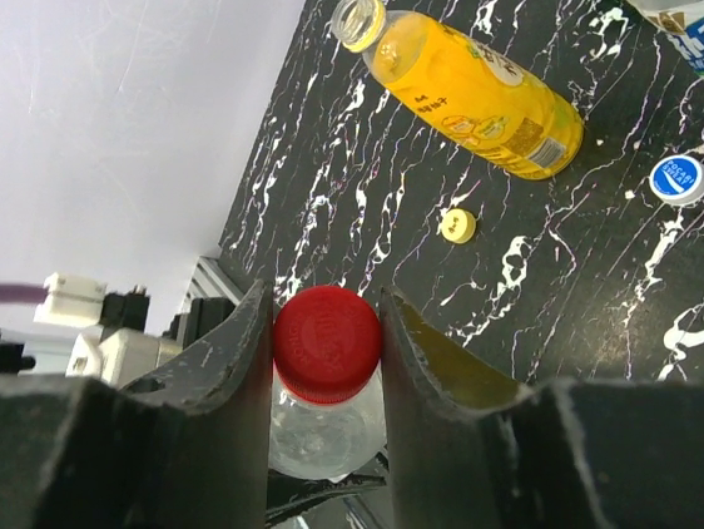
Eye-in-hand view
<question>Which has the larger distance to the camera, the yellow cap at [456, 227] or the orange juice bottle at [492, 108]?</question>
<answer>the yellow cap</answer>
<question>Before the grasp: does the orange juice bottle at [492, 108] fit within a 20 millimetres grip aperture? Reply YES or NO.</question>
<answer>NO</answer>
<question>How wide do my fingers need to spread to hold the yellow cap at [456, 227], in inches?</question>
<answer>around 1.2 inches</answer>
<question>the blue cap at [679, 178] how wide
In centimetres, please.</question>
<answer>around 3.2 centimetres</answer>
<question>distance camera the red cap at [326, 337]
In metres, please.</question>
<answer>around 0.132 metres</answer>
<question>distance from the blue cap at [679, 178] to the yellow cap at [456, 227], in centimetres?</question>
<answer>around 17.6 centimetres</answer>
